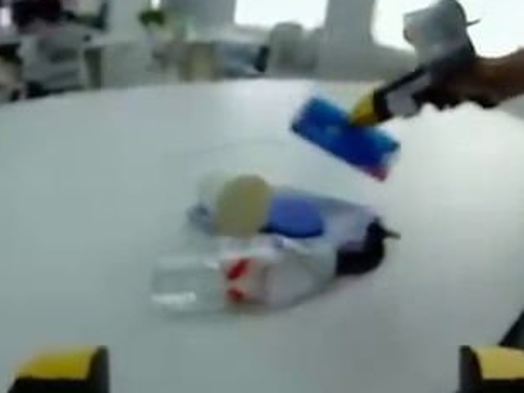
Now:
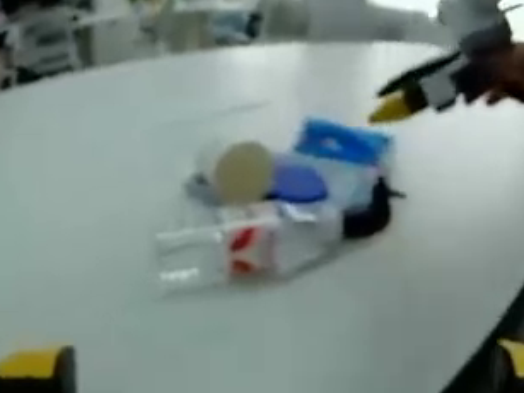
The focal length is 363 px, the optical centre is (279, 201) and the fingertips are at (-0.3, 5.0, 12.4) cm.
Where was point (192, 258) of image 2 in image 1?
[188, 284]
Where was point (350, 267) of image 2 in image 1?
[342, 301]
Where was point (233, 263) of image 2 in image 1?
[229, 291]
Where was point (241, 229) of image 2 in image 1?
[238, 260]
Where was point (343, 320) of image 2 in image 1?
[332, 352]
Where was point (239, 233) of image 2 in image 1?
[236, 263]
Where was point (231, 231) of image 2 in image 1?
[228, 261]
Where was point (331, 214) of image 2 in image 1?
[326, 250]
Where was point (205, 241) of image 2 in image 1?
[202, 269]
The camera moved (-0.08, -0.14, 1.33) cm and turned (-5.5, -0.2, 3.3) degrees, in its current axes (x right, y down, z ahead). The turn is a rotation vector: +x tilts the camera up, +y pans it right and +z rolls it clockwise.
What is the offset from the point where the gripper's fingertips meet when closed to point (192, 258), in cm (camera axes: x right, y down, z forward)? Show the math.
Match in image 1: (188, 284)
Lens distortion: small
Corrected for the turn = (188, 284) rotated by (5.5, 0.2, -3.3) degrees = (195, 253)
Parallax in y = 253 − 258 = -5 px, too small to triangulate
Estimated depth ≈ 33.0 cm
Right of the camera ≈ -8.2 cm
Down from the camera ≈ 5.4 cm
Offset = (right, down, depth) − fingertips = (-8.2, 5.4, 33.0) − (-0.3, 5.0, 12.4) = (-7.9, 0.4, 20.6) cm
Between the fingers? no
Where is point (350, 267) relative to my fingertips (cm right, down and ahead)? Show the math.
Match in image 1: (342, 301)
Lens distortion: small
Corrected for the turn = (342, 301) rotated by (5.5, 0.2, -3.3) degrees = (347, 261)
Parallax in y = 261 − 267 = -6 px, too small to triangulate
Estimated depth ≈ 34.9 cm
Right of the camera ≈ 7.0 cm
Down from the camera ≈ 6.5 cm
Offset = (right, down, depth) − fingertips = (7.0, 6.5, 34.9) − (-0.3, 5.0, 12.4) = (7.3, 1.5, 22.5) cm
Between the fingers? no
